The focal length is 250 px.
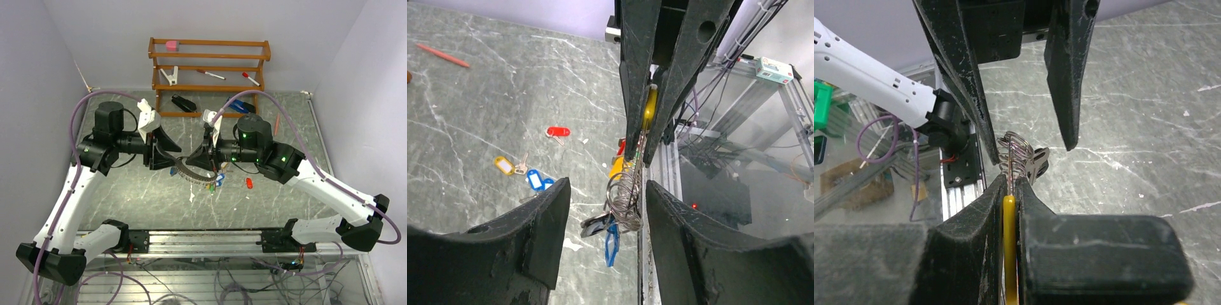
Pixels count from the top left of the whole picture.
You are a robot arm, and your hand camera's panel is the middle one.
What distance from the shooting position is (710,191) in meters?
0.559

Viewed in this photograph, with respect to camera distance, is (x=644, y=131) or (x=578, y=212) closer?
(x=644, y=131)

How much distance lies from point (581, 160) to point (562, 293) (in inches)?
9.83

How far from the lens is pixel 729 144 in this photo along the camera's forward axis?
0.656 m

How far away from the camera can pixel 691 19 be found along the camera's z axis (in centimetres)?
11.5

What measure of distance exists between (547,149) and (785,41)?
0.975m

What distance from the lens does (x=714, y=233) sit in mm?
68

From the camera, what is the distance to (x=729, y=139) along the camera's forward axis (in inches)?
26.27

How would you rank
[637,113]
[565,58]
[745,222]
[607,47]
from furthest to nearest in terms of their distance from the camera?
[607,47] > [565,58] > [745,222] > [637,113]

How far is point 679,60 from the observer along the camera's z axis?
124mm

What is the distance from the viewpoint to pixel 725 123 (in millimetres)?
698

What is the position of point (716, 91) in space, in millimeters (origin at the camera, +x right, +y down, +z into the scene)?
(328, -194, 763)

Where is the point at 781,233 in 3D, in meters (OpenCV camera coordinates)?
(0.378, 0.177, 0.543)

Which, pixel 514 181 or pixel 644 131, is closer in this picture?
pixel 644 131

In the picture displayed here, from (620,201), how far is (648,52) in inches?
3.24

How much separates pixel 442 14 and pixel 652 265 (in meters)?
0.830

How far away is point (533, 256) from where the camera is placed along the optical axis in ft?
0.284
